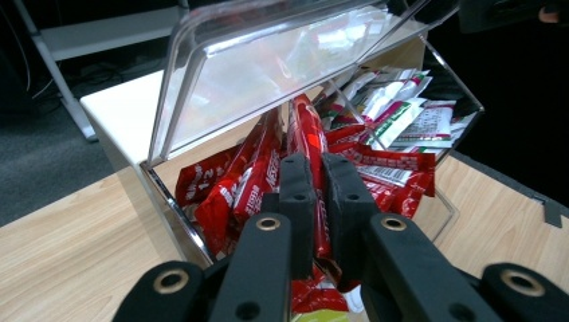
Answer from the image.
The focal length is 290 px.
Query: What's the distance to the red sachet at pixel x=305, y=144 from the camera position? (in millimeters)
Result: approx. 125 mm
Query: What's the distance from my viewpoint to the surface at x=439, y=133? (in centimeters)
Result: approx. 22.0 cm
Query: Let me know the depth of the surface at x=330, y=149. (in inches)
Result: approx. 6.7 in
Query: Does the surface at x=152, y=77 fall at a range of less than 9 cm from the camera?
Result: no
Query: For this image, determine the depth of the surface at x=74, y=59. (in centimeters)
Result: approx. 177.3 cm
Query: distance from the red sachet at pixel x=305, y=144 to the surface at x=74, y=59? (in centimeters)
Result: approx. 218.8 cm
